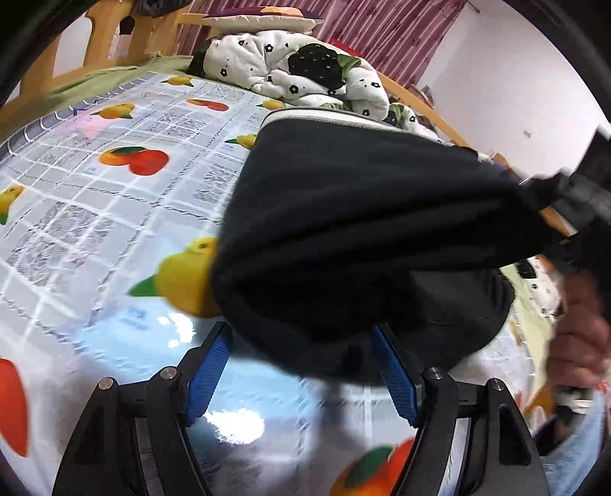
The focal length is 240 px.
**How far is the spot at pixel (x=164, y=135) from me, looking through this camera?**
About 8.6 inches

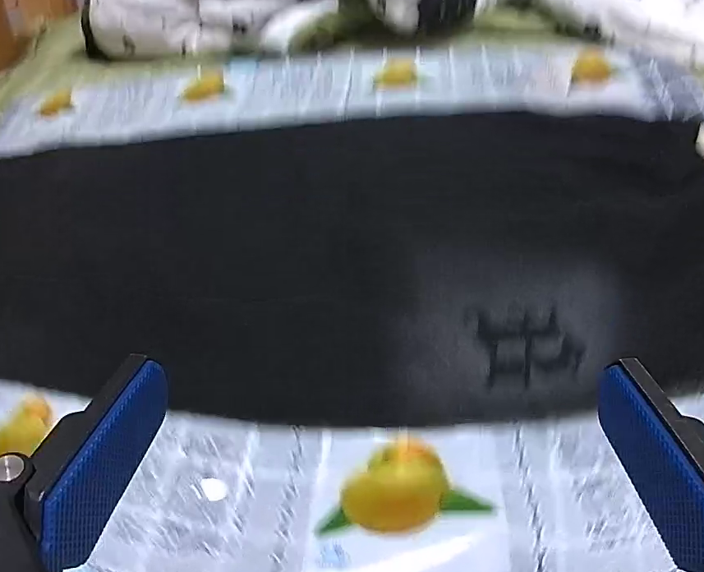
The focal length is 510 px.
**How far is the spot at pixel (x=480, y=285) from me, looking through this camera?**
About 12.3 inches

